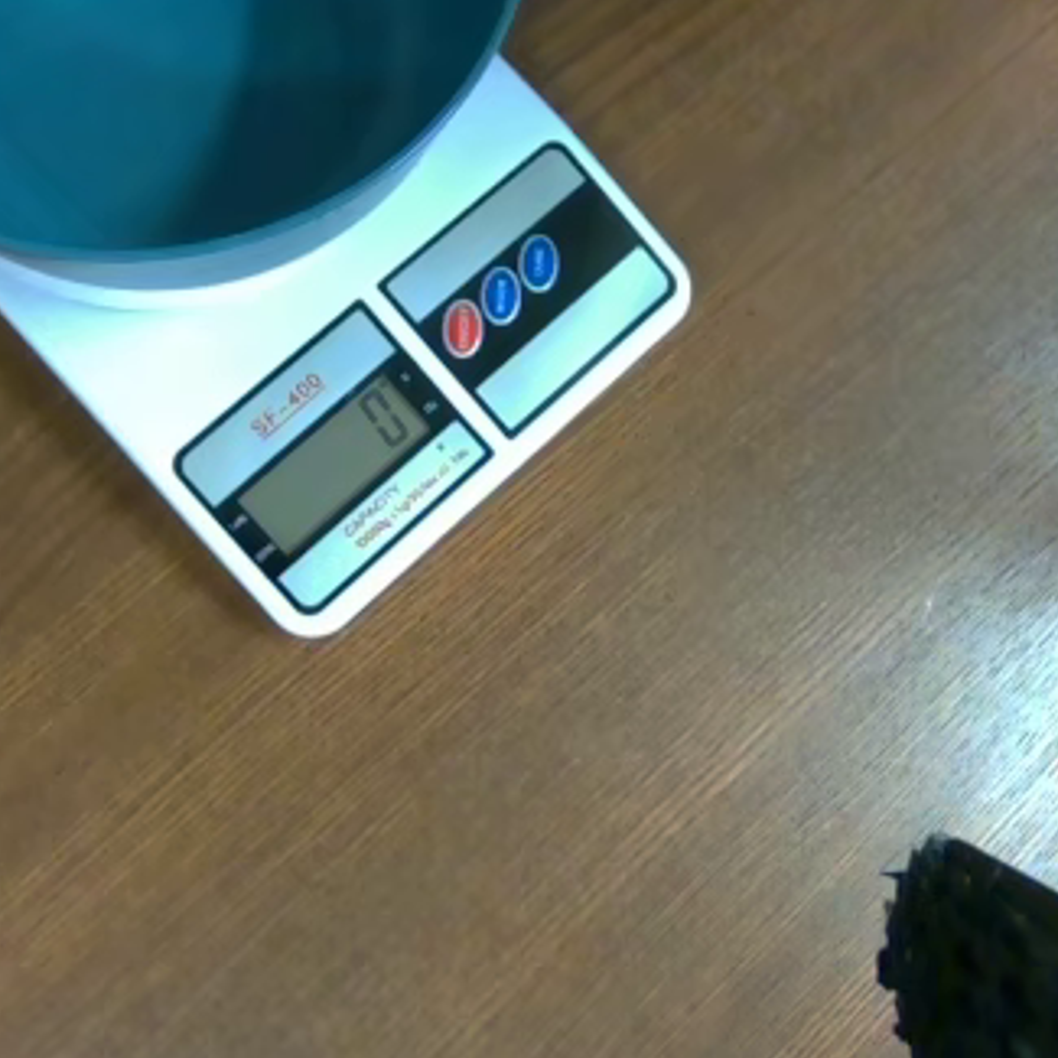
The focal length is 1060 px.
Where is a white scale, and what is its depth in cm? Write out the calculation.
Location: (333, 402)
Edge pixels: (121, 444), (527, 88)
Span in pixels = √((527 − 121)² + (444 − 88)²) = 540 px
True span ≈ 15.1 cm
Distance from the camera = focal length × true span / span in pixels = 1060 × 15.1 / 540 = 29.6 cm
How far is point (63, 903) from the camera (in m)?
0.28
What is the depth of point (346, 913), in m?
0.28
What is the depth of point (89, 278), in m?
0.22
